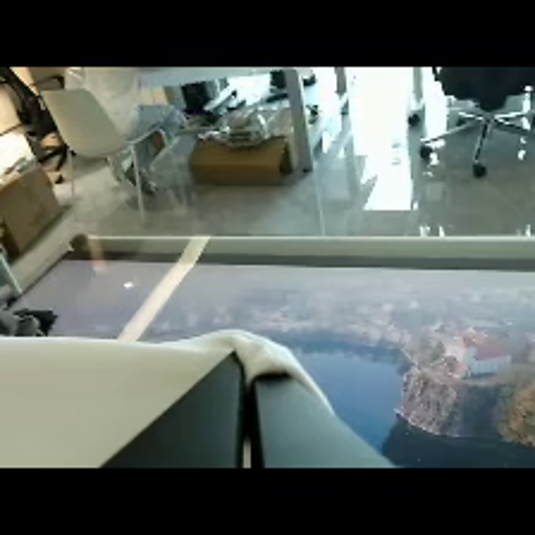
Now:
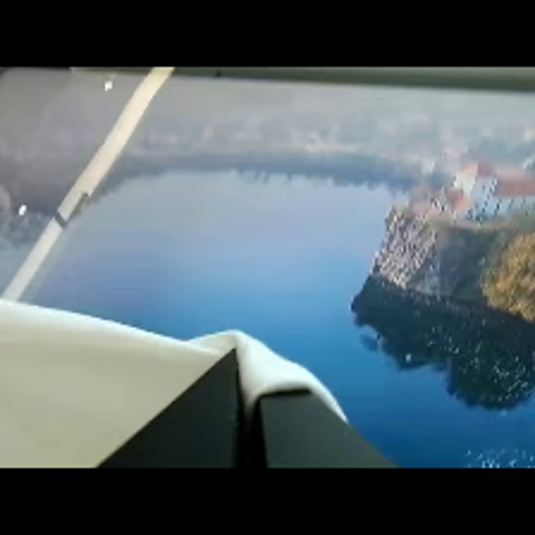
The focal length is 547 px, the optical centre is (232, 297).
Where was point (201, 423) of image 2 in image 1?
on the gripper
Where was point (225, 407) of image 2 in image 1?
on the gripper
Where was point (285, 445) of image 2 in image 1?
on the gripper
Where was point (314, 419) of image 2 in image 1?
on the gripper
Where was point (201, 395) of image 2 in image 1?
on the gripper
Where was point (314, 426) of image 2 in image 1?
on the gripper
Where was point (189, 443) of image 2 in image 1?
on the gripper
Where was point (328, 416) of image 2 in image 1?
on the gripper
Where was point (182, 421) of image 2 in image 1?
on the gripper
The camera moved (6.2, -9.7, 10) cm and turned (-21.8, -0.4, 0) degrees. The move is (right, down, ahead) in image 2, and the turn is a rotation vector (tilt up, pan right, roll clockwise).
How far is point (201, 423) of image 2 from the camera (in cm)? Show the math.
Same point in image 1: it moves with the camera, so can't triangulate
Estimated depth ≈ 11.4 cm
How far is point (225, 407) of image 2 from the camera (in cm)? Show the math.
Same point in image 1: it moves with the camera, so can't triangulate
Estimated depth ≈ 12.3 cm
